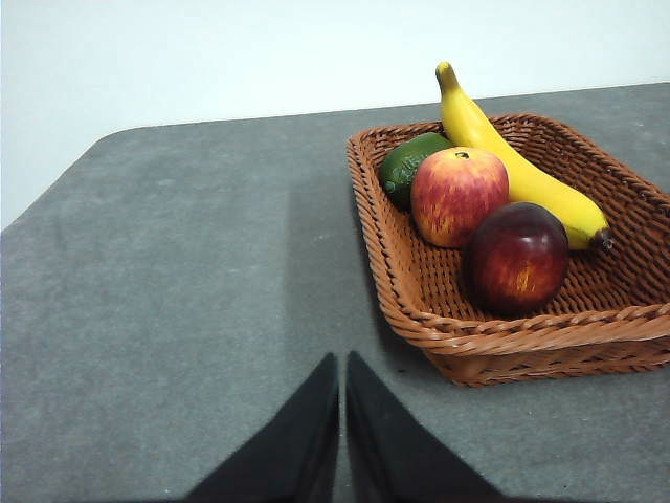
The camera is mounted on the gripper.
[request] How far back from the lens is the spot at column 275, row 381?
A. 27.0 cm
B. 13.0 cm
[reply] A. 27.0 cm
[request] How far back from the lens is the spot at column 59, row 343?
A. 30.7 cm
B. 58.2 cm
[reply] A. 30.7 cm
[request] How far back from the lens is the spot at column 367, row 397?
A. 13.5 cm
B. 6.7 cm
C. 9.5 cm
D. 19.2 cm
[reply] C. 9.5 cm
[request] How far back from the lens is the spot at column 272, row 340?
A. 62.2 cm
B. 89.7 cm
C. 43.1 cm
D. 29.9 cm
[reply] D. 29.9 cm
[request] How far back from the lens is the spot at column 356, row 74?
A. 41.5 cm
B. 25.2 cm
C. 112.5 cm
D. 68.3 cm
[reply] D. 68.3 cm
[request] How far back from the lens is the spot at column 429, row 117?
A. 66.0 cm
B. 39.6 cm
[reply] A. 66.0 cm
